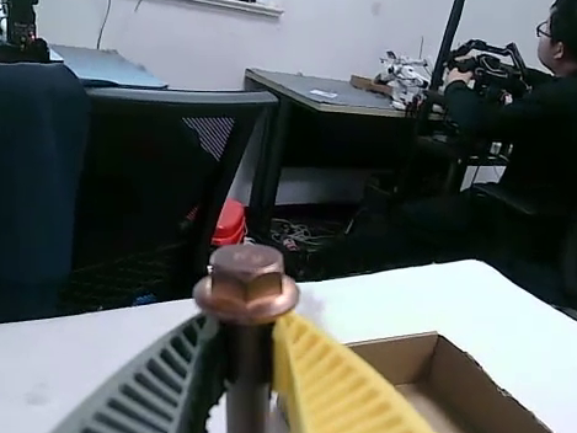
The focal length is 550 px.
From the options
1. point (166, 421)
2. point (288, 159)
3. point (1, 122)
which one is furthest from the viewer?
point (288, 159)

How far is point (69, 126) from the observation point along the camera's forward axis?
0.485 m

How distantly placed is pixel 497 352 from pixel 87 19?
6.313 feet

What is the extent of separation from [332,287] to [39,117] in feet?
1.173

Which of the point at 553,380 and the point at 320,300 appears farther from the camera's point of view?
the point at 320,300

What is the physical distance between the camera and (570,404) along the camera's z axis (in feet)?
1.649

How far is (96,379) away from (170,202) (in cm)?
30.2

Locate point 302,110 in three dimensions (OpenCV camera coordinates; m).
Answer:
(0.052, -0.411, 2.161)

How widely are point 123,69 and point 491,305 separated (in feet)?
3.207

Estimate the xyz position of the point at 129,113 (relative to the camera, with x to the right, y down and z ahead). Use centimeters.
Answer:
(-16.2, -10.4, 56.7)

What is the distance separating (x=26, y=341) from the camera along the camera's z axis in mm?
455

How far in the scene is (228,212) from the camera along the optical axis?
141.4 cm

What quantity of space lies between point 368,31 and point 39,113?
89.52 inches

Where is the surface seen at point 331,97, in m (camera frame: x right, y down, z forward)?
(0.160, -0.442, 2.089)

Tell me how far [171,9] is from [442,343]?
197.9cm

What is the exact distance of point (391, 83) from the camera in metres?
2.357

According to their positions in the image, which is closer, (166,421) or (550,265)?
(166,421)

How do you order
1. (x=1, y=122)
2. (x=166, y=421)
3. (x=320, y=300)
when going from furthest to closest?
1. (x=320, y=300)
2. (x=1, y=122)
3. (x=166, y=421)

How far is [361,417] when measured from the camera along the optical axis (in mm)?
94

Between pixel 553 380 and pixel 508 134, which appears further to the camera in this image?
pixel 508 134

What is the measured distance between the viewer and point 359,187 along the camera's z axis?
2.466 m

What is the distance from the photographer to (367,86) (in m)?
2.455

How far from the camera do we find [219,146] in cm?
68.2
